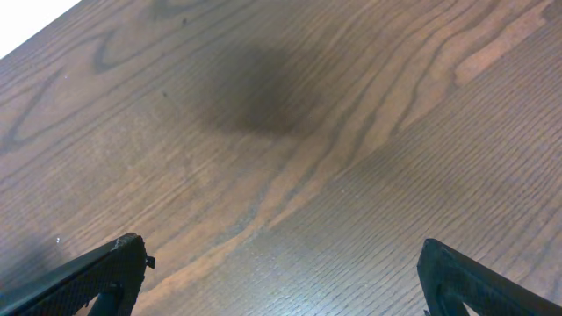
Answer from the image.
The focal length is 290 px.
[INFO] viewer distance to the spot at pixel (133, 117) (inches): 12
[INFO] depth at the spot at pixel (329, 223) (inches): 10
[INFO] the spot at pixel (271, 149) distance from viewpoint (inches): 11
[INFO] Euclidean the spot at pixel (133, 117)–the spot at pixel (271, 149) (inches): 6
[INFO] the spot at pixel (238, 20)-the spot at pixel (526, 186) closer to camera: spot at pixel (526, 186)
[INFO] sensor-to-spot at pixel (500, 16) distance (inches): 11
[INFO] viewer distance to the spot at pixel (264, 270) (inches): 10
